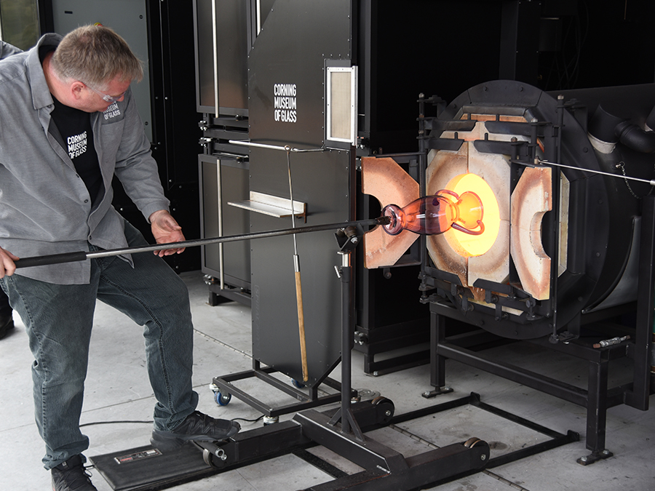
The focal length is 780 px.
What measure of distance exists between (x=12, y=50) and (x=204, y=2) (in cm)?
122

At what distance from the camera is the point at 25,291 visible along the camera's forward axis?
2.48 m

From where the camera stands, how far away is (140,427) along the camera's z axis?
340 cm

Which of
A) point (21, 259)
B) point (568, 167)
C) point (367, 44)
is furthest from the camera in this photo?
point (367, 44)

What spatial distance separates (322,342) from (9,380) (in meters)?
1.71

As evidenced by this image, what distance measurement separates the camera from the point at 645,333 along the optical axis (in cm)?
301

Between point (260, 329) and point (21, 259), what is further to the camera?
point (260, 329)

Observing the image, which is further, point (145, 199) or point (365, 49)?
point (365, 49)

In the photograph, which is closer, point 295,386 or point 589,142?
point 589,142

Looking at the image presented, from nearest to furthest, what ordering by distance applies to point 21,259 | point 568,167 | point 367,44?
point 21,259 < point 568,167 < point 367,44

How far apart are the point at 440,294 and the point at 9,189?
6.05ft

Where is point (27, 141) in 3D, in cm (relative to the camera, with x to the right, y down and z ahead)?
(-92, -32, 238)

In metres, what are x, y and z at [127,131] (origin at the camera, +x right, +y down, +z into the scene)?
(-0.71, -0.41, 2.78)

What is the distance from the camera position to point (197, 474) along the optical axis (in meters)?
2.90

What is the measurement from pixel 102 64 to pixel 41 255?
0.62 m

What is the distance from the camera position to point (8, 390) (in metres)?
3.78

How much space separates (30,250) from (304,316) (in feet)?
4.26

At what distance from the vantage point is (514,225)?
295cm

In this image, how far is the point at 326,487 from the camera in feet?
8.60

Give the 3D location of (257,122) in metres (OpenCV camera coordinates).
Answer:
(-0.33, -0.58, 3.71)

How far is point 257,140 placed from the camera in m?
3.74

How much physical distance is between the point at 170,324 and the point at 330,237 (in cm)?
79

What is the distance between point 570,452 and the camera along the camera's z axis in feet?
10.2
